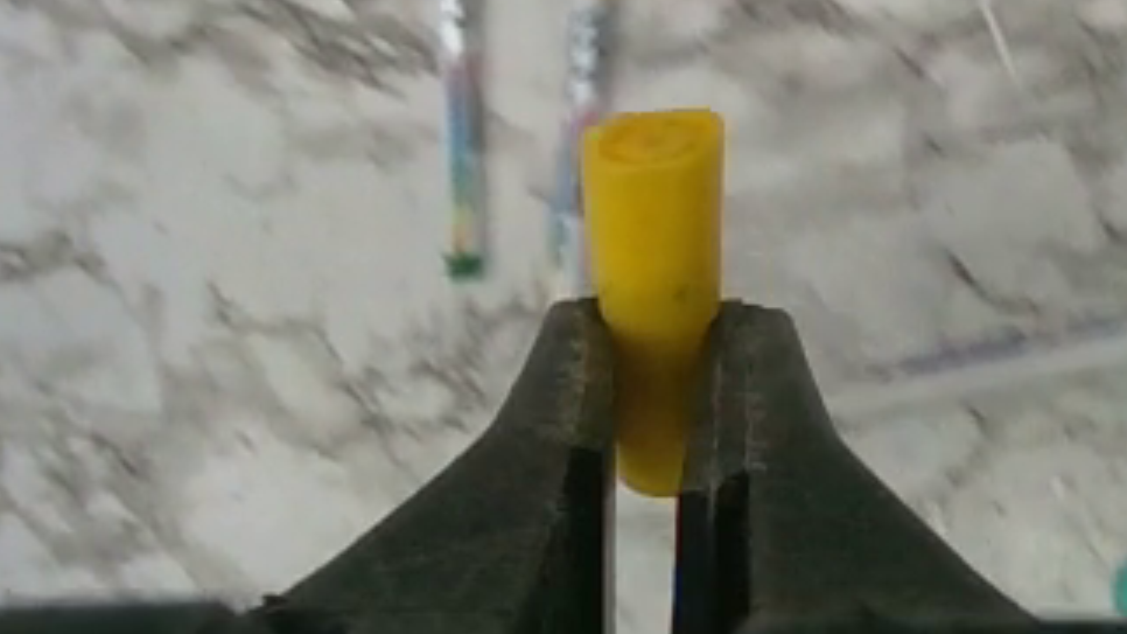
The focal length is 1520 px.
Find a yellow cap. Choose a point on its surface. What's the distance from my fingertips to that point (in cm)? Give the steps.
Where the fingertips would meet: pixel (679, 338), depth ≈ 14.9 cm
Yellow cap: pixel (659, 148), depth ≈ 13.1 cm
Ahead = object depth - fingertip depth = 13.1 - 14.9 = -1.8 cm
Right of the fingertips ≈ -0.1 cm
Down from the fingertips ≈ -1.8 cm
Total distance = sqrt(ahead^2 + right^2 + down^2) = sqrt((-1.8)^2 + (-0.1)^2 + (-1.8)^2) = 2.5 cm
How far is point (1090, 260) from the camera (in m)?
0.35
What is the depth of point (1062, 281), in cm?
35.0
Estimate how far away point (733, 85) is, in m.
0.40
